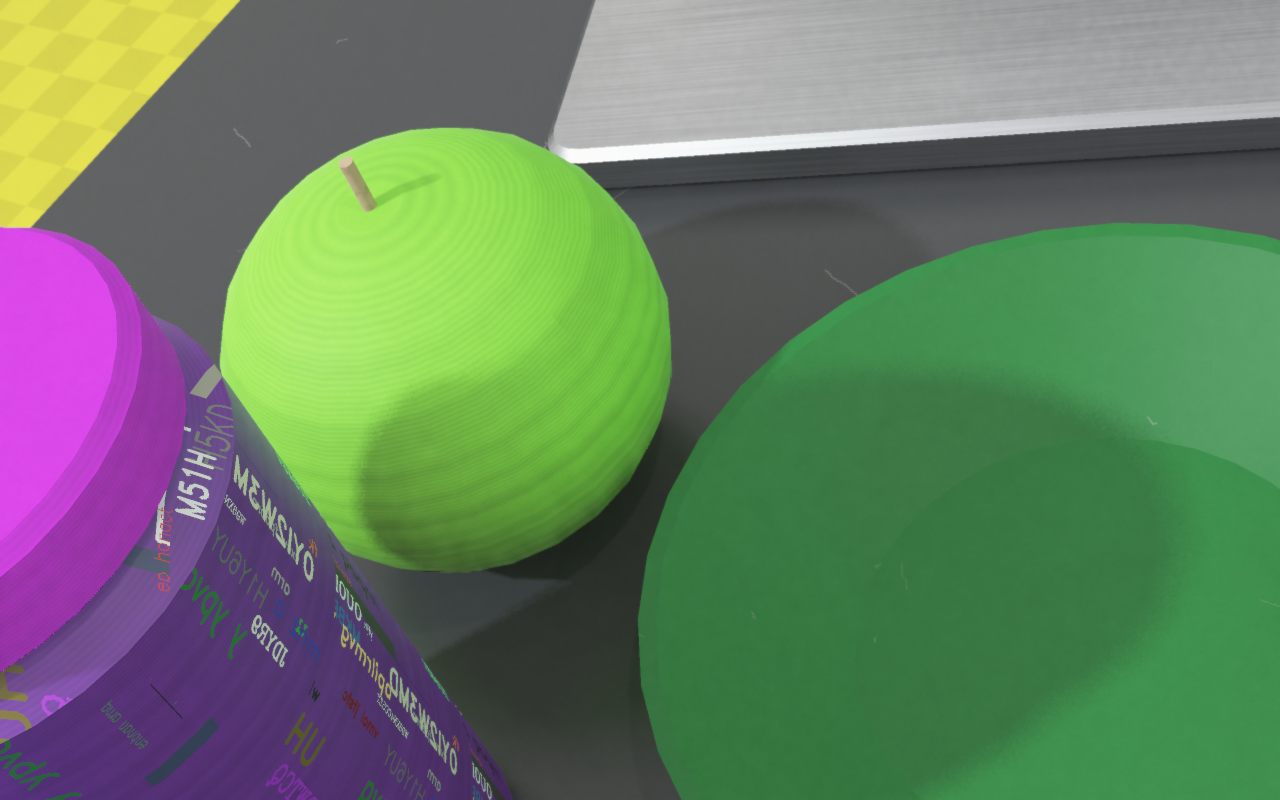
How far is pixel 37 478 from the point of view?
0.642 ft

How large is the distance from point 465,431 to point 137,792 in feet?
0.303

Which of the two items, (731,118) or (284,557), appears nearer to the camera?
(284,557)

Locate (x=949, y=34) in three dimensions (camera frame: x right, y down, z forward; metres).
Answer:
(0.065, -0.077, 0.382)

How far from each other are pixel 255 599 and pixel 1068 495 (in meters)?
0.150

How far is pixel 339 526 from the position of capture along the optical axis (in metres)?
0.308

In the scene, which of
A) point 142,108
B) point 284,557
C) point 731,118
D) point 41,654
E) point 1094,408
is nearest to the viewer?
point 41,654

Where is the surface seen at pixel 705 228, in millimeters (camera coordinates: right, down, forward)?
(14, -36, 383)

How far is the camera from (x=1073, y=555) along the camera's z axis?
30.3 centimetres

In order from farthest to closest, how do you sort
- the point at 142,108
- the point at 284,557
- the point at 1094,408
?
the point at 142,108, the point at 1094,408, the point at 284,557

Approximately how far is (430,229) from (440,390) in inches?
1.06

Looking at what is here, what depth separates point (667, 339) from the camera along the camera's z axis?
0.319 m

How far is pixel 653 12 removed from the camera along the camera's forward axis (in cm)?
41.5

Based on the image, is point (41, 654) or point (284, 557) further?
point (284, 557)

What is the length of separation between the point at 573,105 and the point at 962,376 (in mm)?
123

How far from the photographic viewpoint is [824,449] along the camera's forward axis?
318 millimetres

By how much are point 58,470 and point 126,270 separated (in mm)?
244

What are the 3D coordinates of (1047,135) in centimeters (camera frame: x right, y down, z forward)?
(8.0, -5.2, 35.9)

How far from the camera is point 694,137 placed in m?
0.384

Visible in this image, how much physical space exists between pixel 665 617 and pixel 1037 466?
0.072 metres

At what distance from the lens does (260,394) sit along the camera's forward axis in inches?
11.85

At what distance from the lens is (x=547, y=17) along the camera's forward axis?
1.460 feet
